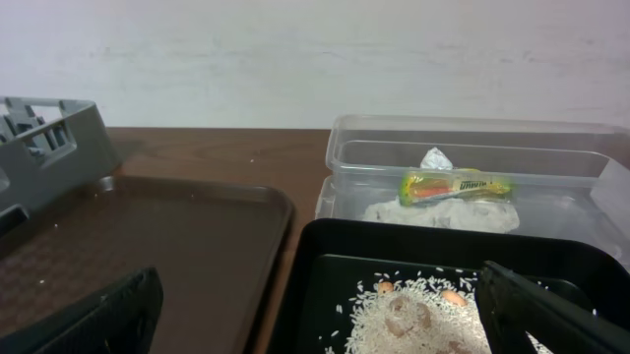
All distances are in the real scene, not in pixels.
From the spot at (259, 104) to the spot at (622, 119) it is 65.2 cm.
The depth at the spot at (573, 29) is 49.7 cm.
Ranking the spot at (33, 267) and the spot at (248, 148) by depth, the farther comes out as the spot at (248, 148).
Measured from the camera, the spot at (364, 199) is 39.5 cm away.
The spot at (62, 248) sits 34.2 cm from the camera.
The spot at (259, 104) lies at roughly 59.9 cm from the camera.
